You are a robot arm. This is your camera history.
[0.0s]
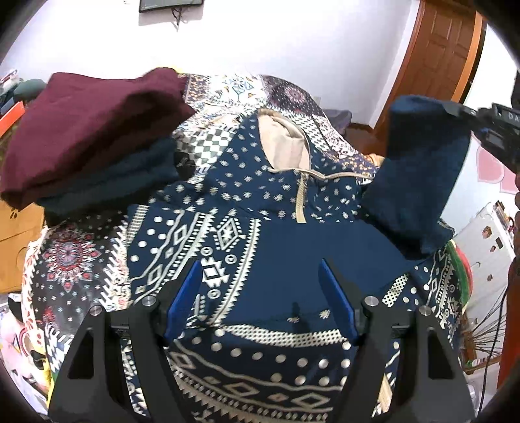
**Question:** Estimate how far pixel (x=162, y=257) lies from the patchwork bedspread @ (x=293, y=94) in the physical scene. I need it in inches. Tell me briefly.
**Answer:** Approximately 27.7in.

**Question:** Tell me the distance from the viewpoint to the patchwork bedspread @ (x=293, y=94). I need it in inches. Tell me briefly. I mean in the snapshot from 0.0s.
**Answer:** 25.9in from the camera.

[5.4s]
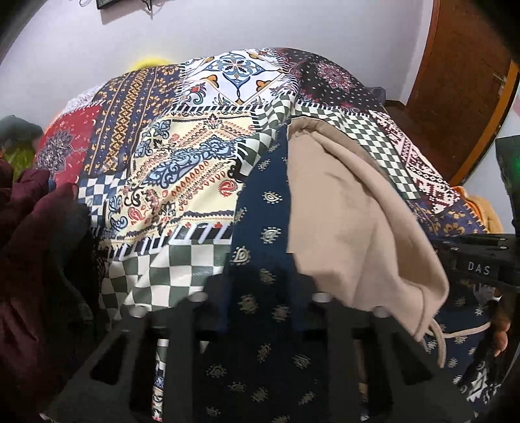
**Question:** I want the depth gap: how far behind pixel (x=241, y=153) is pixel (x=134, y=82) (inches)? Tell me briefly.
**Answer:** By about 4.3in.

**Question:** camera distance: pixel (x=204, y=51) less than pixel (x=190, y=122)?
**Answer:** No

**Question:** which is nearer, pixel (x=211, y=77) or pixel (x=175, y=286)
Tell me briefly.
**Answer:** Pixel (x=175, y=286) is in front.

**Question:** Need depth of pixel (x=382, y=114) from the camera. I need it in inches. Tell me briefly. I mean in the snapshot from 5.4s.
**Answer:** 13.0in, roughly.

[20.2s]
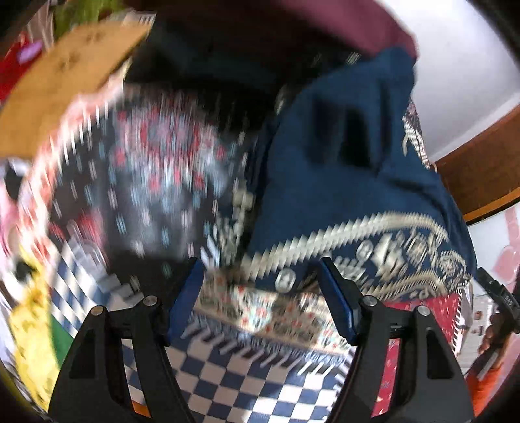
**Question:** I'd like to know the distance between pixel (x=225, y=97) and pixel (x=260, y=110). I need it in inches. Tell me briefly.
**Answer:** Roughly 1.5in.

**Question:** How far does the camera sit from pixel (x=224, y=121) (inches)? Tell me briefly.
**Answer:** Roughly 6.9in.

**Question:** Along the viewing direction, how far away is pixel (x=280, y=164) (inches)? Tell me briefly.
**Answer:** Maybe 5.3in.

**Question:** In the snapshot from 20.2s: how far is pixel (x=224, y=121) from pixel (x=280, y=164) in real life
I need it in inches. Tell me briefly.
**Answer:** Best guess: 3.3in.

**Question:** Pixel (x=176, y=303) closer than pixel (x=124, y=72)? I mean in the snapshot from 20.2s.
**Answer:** Yes

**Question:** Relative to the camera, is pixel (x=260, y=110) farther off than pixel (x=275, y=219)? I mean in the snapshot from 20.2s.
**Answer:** Yes

